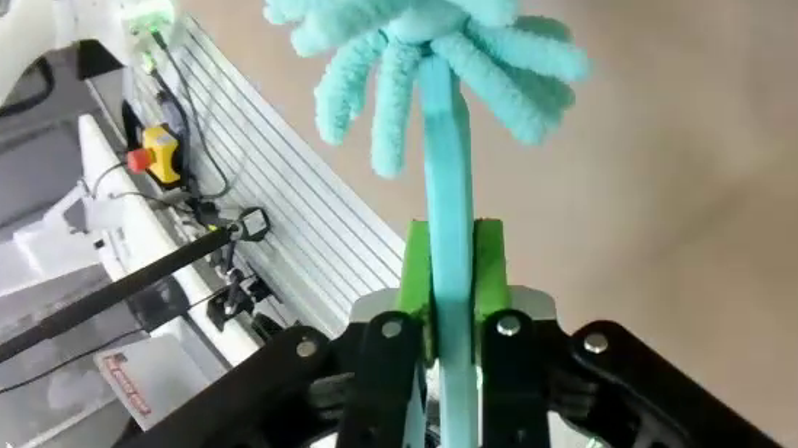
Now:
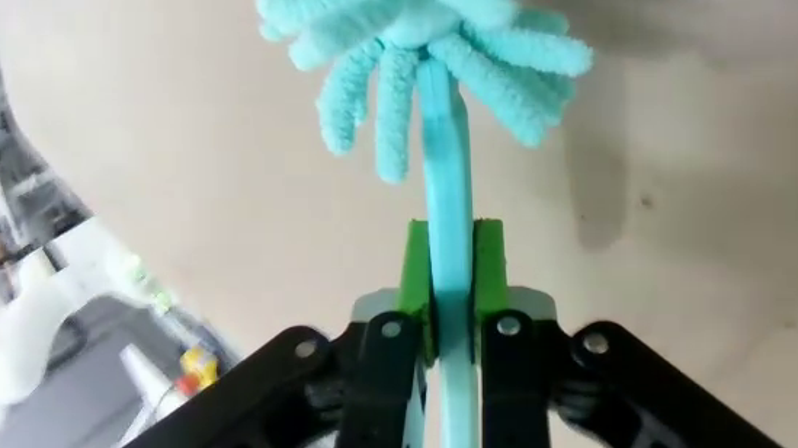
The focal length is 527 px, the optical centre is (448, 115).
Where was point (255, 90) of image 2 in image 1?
out of view
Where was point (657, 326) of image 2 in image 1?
[747, 89]
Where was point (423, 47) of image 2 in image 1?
moved
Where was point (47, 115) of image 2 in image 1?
out of view
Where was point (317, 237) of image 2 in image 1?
out of view
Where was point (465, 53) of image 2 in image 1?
moved
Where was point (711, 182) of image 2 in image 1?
out of view
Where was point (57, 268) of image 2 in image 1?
out of view
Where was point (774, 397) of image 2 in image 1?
out of view
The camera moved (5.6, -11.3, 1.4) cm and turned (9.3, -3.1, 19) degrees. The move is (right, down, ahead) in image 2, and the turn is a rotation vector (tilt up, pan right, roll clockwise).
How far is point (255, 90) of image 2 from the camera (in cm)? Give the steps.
In image 1: out of view, so can't triangulate
Depth by eye ≈ 27.1 cm
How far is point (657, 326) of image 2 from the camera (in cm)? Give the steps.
In image 1: (747, 89)
Lens distortion: too large to triangulate
Depth by eye ≈ 19.8 cm
